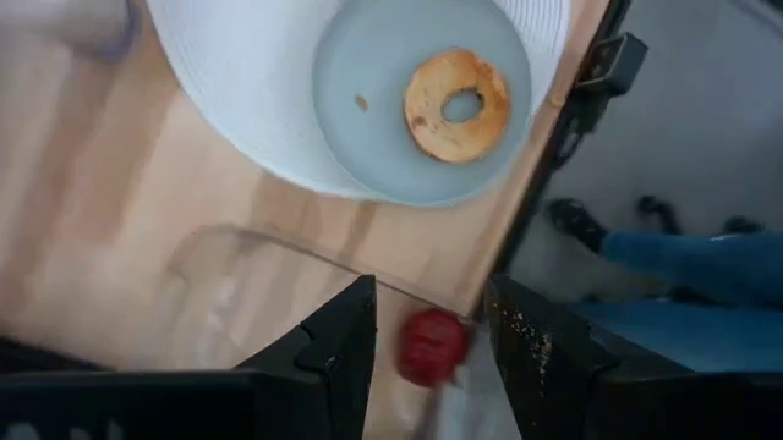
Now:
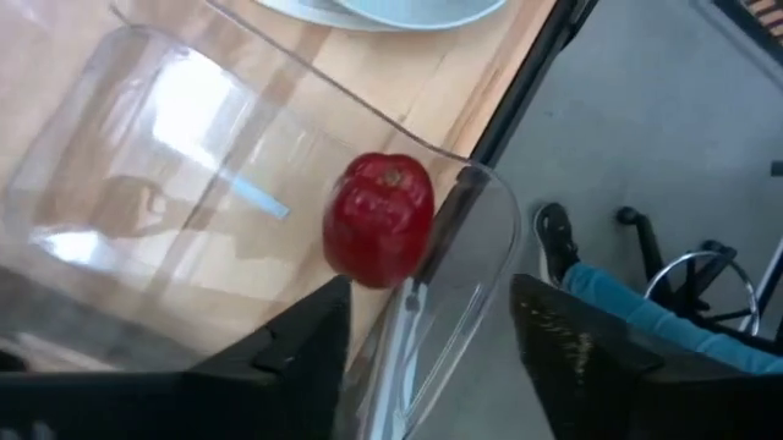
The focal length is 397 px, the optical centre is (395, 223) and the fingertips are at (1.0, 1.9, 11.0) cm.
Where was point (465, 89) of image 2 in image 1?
[473, 238]
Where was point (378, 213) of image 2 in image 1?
[431, 355]
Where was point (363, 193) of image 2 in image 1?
[420, 346]
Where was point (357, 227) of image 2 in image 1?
[420, 367]
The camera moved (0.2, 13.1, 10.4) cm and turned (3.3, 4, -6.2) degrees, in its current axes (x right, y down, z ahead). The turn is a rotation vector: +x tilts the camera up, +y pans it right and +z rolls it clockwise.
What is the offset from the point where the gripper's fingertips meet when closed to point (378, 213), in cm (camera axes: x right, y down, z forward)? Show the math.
Same point in image 1: (431, 355)
Lens distortion: small
Corrected for the turn = (431, 355) rotated by (-3.3, -4, 6.2) degrees = (388, 382)
Shift in y = 382 − 213 = 169 px
Pixels from centre = 382 − 223 = 159 px
Depth = (focal length × move down − pixels from centre × move ahead) ÷ shift = (397 × 13.1 − 159 × 10.4) ÷ 169 = (5200.7 − 1653.6) ÷ 169 = 3547.1 ÷ 169 = 21.0 cm
Right of the camera = (x − centre x) × depth ÷ focal length = (378 − 395) × 21.0 ÷ 397 = -0.9 cm
Down from the camera = (y − centre y) × depth ÷ focal length = (213 − 223) × 21.0 ÷ 397 = -0.5 cm
Offset = (right, down, depth) − fingertips = (-0.9, -0.5, 21.0) − (1.0, 1.9, 11.0) = (-1.9, -2.4, 10.0) cm
Between the fingers? no
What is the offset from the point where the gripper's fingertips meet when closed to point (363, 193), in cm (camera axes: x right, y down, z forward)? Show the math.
Same point in image 1: (420, 346)
Lens distortion: small
Corrected for the turn = (420, 346) rotated by (-3.3, -4, 6.2) degrees = (378, 372)
Shift in y = 372 − 193 = 179 px
Pixels from centre = 372 − 223 = 149 px
Depth = (focal length × move down − pixels from centre × move ahead) ÷ shift = (397 × 13.1 − 149 × 10.4) ÷ 179 = (5200.7 − 1549.6) ÷ 179 = 3651.1 ÷ 179 = 20.4 cm
Right of the camera = (x − centre x) × depth ÷ focal length = (363 − 395) × 20.4 ÷ 397 = -1.6 cm
Down from the camera = (y − centre y) × depth ÷ focal length = (193 − 223) × 20.4 ÷ 397 = -1.5 cm
Offset = (right, down, depth) − fingertips = (-1.6, -1.5, 20.4) − (1.0, 1.9, 11.0) = (-2.6, -3.4, 9.4) cm
Between the fingers? no
